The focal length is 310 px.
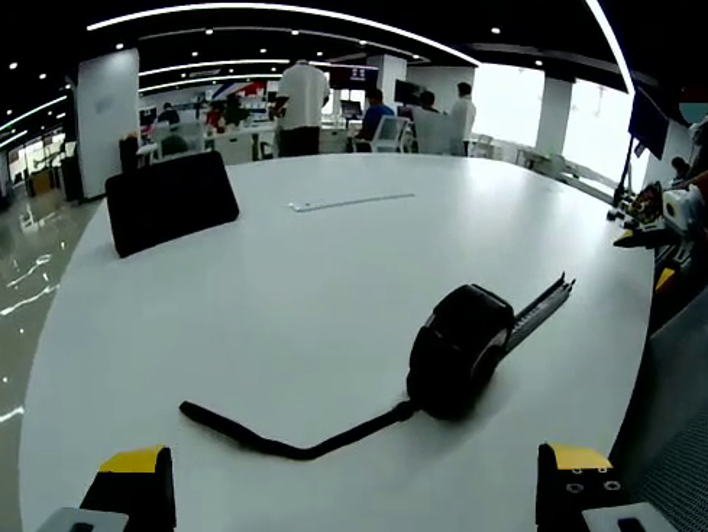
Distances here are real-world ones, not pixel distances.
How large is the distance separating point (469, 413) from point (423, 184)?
2.146 ft

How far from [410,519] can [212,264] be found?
365 mm

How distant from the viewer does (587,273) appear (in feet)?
1.337

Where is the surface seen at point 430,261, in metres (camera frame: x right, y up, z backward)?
(0.102, 0.007, -0.402)

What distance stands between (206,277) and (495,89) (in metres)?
6.807

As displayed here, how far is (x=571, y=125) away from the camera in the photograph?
13.366 feet

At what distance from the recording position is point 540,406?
0.201 m

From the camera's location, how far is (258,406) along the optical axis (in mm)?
204

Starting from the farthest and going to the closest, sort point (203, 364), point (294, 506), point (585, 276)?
point (585, 276)
point (203, 364)
point (294, 506)

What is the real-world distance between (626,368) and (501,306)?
0.734 ft

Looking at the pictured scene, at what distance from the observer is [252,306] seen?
307 mm

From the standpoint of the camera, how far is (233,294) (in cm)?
32.3

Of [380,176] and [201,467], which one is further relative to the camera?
[380,176]

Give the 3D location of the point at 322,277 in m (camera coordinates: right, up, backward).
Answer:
(-0.037, -0.013, -0.357)

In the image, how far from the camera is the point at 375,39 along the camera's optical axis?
15.885ft

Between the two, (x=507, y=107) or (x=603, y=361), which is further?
(x=507, y=107)

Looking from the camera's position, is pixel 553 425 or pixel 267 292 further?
pixel 267 292

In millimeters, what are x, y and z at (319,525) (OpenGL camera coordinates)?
(-23, -149, -130)

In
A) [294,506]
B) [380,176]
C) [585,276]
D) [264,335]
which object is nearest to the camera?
[294,506]

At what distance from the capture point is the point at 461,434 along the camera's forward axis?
18.6cm

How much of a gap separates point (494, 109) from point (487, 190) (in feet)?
19.647

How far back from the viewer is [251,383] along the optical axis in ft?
0.730

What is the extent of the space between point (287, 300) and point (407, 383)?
0.161 m
